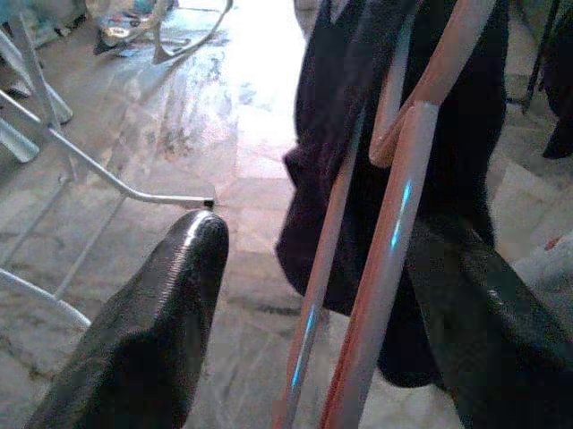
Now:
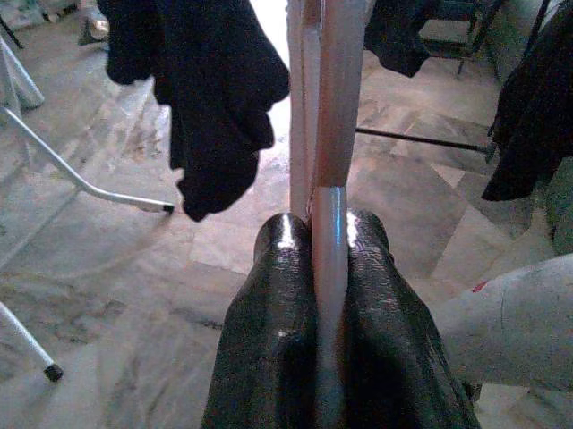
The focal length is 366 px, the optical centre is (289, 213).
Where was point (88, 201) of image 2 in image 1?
[131, 206]
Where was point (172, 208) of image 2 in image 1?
[212, 202]
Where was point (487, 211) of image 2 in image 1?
[531, 165]
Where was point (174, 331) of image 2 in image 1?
[234, 319]
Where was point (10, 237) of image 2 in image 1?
[70, 249]
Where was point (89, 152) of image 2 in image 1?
[124, 158]
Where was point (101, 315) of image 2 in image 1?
hidden
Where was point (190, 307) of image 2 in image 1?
[245, 294]
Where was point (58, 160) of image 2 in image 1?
[101, 170]
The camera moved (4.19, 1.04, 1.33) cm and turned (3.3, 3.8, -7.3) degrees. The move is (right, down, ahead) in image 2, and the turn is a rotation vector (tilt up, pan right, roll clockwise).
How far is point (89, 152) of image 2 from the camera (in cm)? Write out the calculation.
In image 1: (124, 158)
Lens distortion: small
With the camera's turn undone = (124, 158) rotated by (-3.3, -3.8, 7.3) degrees = (103, 155)
Shift in x = 103 - 89 = 14 px
Pixels from centre = 103 - 289 = -186 px
Depth = (focal length · move right - pixels from centre · move ahead) / shift = (366 · 4.19 - (-186) · 1.33) / 14 = (1533.54 - (-247.38)) / 14 = 1780.92 / 14 = 127.2 cm
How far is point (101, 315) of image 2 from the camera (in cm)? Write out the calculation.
In image 1: hidden, so can't triangulate
Depth by eye ≈ 87.8 cm
